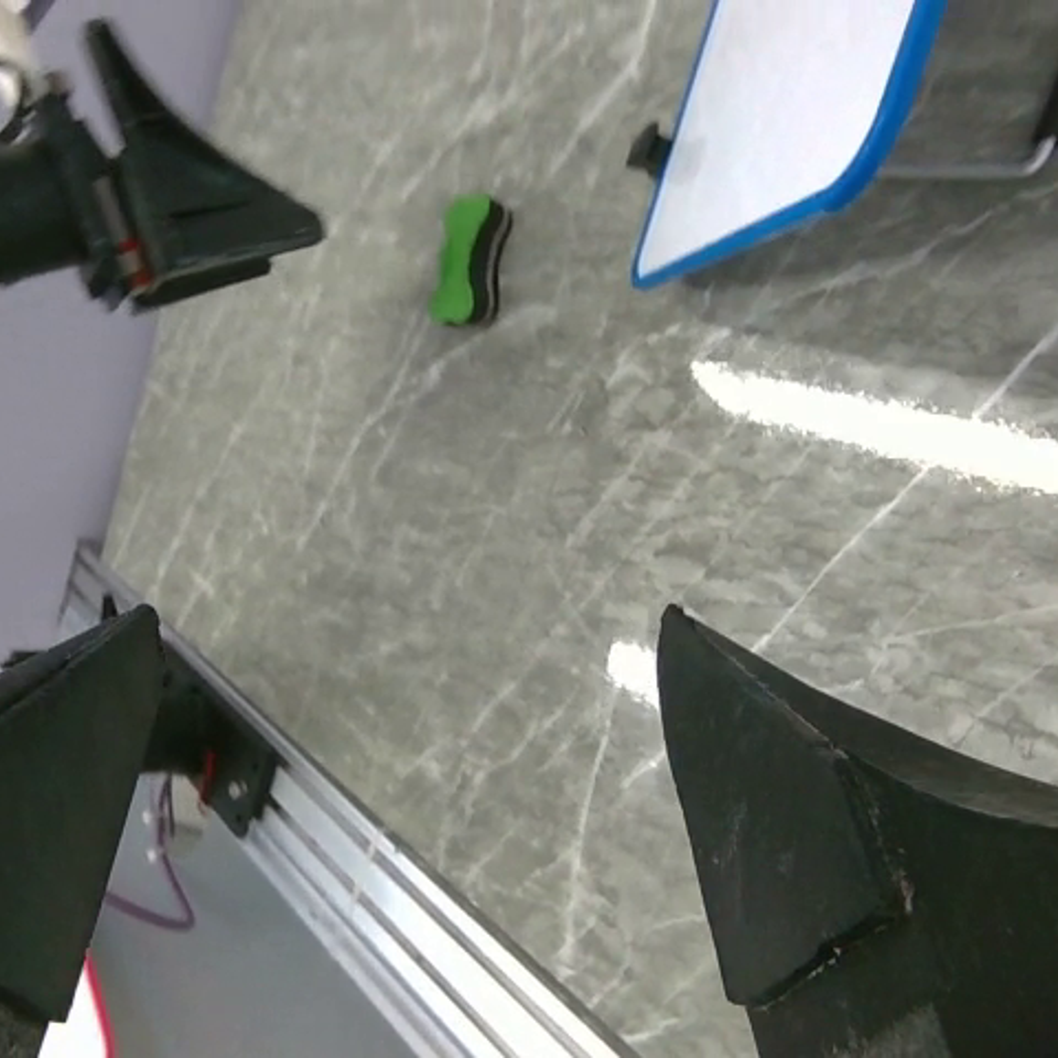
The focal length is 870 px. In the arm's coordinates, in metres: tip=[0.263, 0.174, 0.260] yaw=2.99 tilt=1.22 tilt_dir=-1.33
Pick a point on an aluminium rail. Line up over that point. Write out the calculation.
Aluminium rail: pixel (353, 860)
Spot straight below the gripper: (919, 659)
Gap right in the picture ~ -0.325 m
Gap up in the picture ~ -0.117 m
Picture right, in the arm's axes = (cos(yaw), sin(yaw)) = (cos(2.99), sin(2.99)) = (-0.989, 0.151)
Picture up, in the arm's axes = (-sin(yaw), cos(yaw)) = (-0.151, -0.989)
Move = gap right * picture right + gap up * picture up = -0.325 * (-0.989, 0.151) + (-0.117) * (-0.151, -0.989) = (0.339, 0.067) m
Target = tip + move = (0.263, 0.174) + (0.339, 0.067) = (0.602, 0.241) m
Distance to move = sqrt(0.339**2 + 0.067**2) = 0.346 m
Lined up before moving (within 0.02 m)? 0.346 >= 0.02, so no
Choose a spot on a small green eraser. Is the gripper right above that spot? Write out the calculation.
Small green eraser: pixel (470, 261)
Spot straight below the gripper: (919, 659)
Gap right in the picture ~ -0.204 m
Gap up in the picture ~ 0.223 m
Picture right, in the arm's axes = (cos(yaw), sin(yaw)) = (cos(2.99), sin(2.99)) = (-0.989, 0.151)
Picture up, in the arm's axes = (-sin(yaw), cos(yaw)) = (-0.151, -0.989)
Move = gap right * picture right + gap up * picture up = -0.204 * (-0.989, 0.151) + 0.223 * (-0.151, -0.989) = (0.168, -0.251) m
Target = tip + move = (0.263, 0.174) + (0.168, -0.251) = (0.431, -0.077) m
Distance to move = sqrt(0.168**2 + (-0.251)**2) = 0.302 m
Lined up (within 0.02 m)? 0.302 >= 0.02, so no
